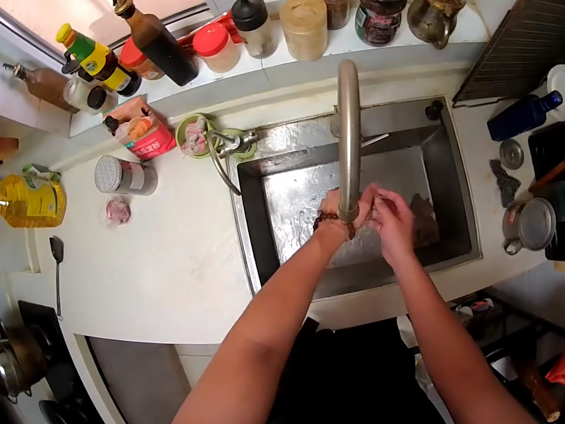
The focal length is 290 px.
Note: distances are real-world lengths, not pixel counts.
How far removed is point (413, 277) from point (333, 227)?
0.159 m

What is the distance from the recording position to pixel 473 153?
61.1cm

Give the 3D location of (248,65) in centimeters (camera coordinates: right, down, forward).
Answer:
(-8.3, -30.2, 55.4)

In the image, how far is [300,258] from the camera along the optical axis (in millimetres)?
426

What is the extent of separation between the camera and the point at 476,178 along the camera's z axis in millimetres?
612

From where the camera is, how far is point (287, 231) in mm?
920

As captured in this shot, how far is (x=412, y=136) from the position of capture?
80.3cm

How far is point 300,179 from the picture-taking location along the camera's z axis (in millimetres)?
910

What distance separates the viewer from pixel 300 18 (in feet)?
1.330

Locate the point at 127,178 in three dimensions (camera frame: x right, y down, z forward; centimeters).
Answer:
(-38.1, -6.6, 62.6)

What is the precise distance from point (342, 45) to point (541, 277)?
1.059 m

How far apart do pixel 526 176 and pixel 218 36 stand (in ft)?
2.734

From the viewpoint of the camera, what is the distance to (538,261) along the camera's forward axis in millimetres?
585

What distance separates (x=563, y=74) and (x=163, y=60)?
80.6cm

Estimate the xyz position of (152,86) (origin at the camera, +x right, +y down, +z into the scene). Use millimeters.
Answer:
(-317, -271, 582)

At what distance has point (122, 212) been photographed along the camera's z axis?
728 mm

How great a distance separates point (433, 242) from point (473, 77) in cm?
53.4

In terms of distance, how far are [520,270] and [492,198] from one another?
0.252 meters
